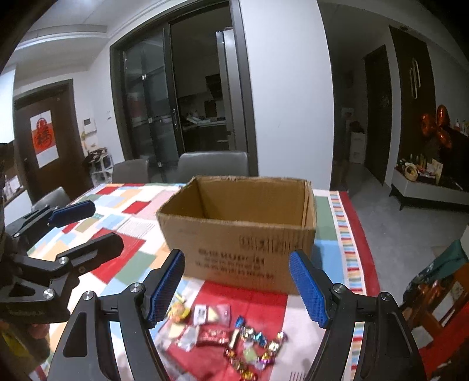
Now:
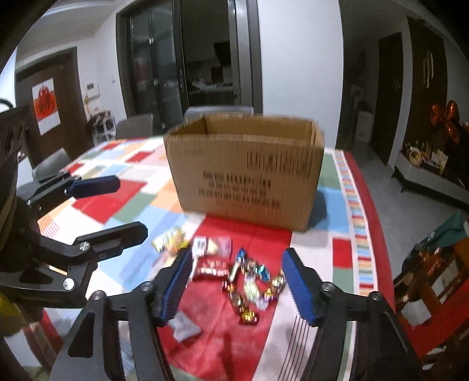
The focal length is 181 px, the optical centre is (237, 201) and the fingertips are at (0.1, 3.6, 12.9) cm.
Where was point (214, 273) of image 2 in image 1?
[215, 341]
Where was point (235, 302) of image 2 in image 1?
[236, 366]
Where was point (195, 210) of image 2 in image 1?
[193, 277]
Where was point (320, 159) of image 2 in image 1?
[312, 239]
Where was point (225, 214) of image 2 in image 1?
[222, 281]
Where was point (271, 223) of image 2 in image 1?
[267, 288]
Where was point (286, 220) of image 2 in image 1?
[281, 286]
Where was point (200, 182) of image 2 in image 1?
[196, 256]
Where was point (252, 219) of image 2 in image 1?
[248, 286]
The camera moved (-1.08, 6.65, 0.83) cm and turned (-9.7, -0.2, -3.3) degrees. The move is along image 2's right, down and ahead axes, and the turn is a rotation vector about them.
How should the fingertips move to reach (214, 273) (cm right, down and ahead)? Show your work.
Match in image 1: (215, 341)
Lens distortion: too large to triangulate
Estimated depth ≈ 22.2 cm
Right of the camera ≈ -3.0 cm
Down from the camera ≈ 9.3 cm
From the fingertips = (right, down, depth) - fingertips = (-3.0, 9.3, 22.2) - (0.1, 3.6, 12.9) = (-3.1, 5.7, 9.3) cm
Would closing now pinch that exact spot? no
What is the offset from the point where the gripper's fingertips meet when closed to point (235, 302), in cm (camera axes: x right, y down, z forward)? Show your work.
Match in image 1: (236, 366)
Lens distortion: too large to triangulate
Estimated depth ≈ 18.8 cm
Right of the camera ≈ -0.2 cm
Down from the camera ≈ 11.7 cm
From the fingertips = (right, down, depth) - fingertips = (-0.2, 11.7, 18.8) - (0.1, 3.6, 12.9) = (-0.3, 8.1, 5.9) cm
Would closing now pinch that exact spot? no
